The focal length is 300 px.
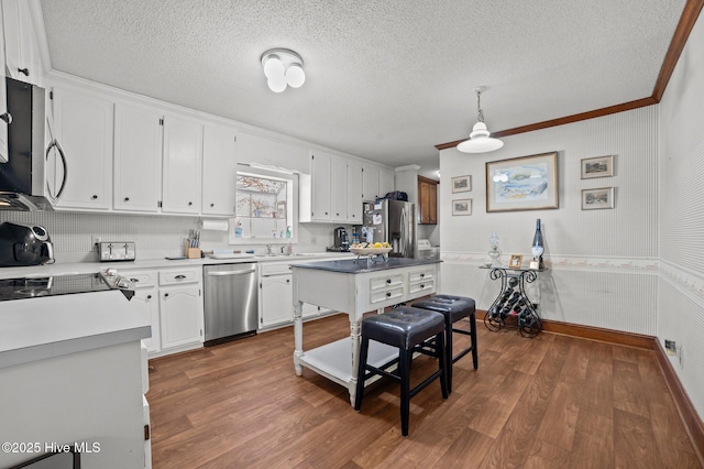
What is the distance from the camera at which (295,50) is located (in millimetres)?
2180

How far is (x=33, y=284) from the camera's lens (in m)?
1.43

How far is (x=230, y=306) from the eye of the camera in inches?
127

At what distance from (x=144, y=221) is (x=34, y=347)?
297 centimetres

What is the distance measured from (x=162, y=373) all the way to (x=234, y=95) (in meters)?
2.53

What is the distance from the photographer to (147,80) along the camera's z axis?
103 inches

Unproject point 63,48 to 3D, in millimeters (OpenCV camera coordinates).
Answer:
(-2058, -1321, 2158)

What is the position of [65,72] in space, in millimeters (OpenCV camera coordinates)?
(-2325, -1317, 2457)

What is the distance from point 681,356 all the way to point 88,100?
16.2 ft

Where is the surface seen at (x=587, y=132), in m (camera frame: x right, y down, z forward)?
(2.59, -1.12, 3.33)

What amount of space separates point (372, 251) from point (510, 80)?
1.91 metres

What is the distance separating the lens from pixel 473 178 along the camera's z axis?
4176 millimetres

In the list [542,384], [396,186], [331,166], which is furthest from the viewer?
[396,186]

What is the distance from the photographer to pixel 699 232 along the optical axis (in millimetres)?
1703

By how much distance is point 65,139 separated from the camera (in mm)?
2498

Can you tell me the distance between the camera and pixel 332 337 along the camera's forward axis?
3322 millimetres

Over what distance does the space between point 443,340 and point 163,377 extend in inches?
86.8

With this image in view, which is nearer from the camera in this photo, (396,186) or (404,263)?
(404,263)

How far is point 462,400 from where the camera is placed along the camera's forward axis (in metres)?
2.06

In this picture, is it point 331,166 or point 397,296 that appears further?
point 331,166

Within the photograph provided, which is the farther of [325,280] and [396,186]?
[396,186]

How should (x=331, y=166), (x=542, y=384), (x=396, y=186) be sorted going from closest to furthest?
(x=542, y=384)
(x=331, y=166)
(x=396, y=186)

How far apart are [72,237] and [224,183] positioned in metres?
1.44
